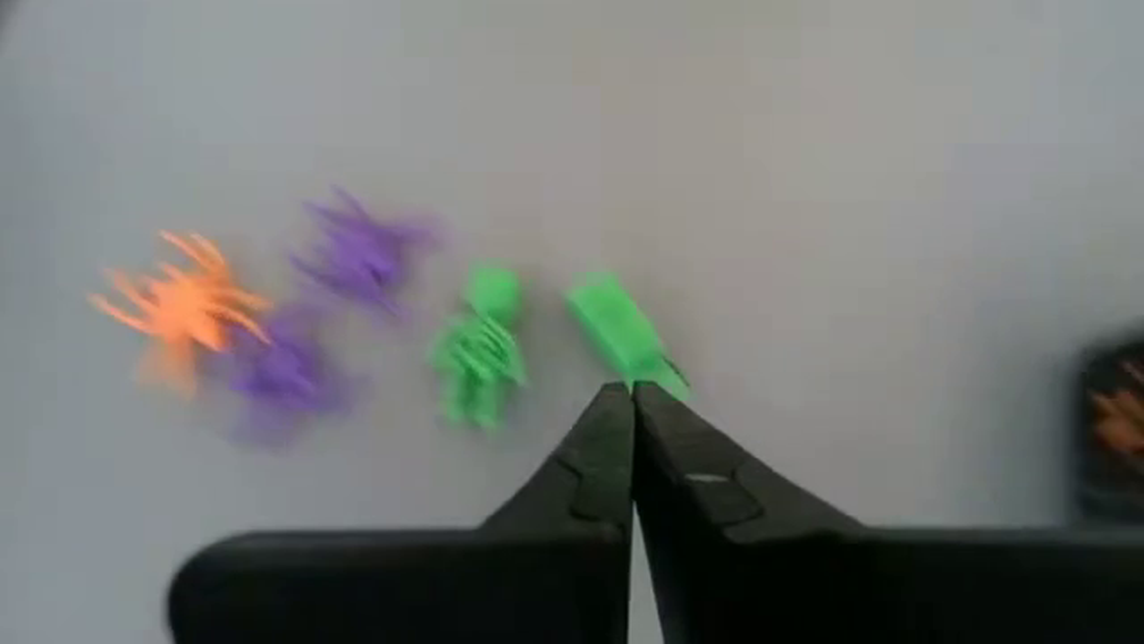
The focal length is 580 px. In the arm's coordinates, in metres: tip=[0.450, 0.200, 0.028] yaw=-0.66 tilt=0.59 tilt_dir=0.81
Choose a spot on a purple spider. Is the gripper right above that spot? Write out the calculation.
Purple spider: pixel (360, 269)
Spot straight below the gripper: (609, 423)
Gap right in the picture: about -0.058 m
Gap up in the picture: about 0.034 m
Picture right, in the arm's axes = (cos(yaw), sin(yaw)) = (cos(-0.66), sin(-0.66)) = (0.790, -0.613)
Picture up, in the arm's axes = (-sin(yaw), cos(yaw)) = (0.613, 0.790)
Move = gap right * picture right + gap up * picture up = -0.058 * (0.790, -0.613) + 0.034 * (0.613, 0.790) = (-0.025, 0.062) m
Target = tip + move = (0.450, 0.200) + (-0.025, 0.062) = (0.425, 0.262) m
Length of the move = sqrt((-0.025)^2 + 0.062^2) = 0.067 m
Lined up (within 0.02 m)? 0.067 >= 0.02, so no
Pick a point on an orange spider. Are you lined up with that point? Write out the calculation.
Orange spider: pixel (185, 303)
Spot straight below the gripper: (609, 423)
Gap right in the picture: about -0.095 m
Gap up in the picture: about 0.025 m
Picture right, in the arm's axes = (cos(yaw), sin(yaw)) = (cos(-0.66), sin(-0.66)) = (0.790, -0.613)
Picture up, in the arm's axes = (-sin(yaw), cos(yaw)) = (0.613, 0.790)
Move = gap right * picture right + gap up * picture up = -0.095 * (0.790, -0.613) + 0.025 * (0.613, 0.790) = (-0.060, 0.078) m
Target = tip + move = (0.450, 0.200) + (-0.060, 0.078) = (0.390, 0.278) m
Length of the move = sqrt((-0.060)^2 + 0.078^2) = 0.098 m
Lined up (within 0.02 m)? 0.098 >= 0.02, so no
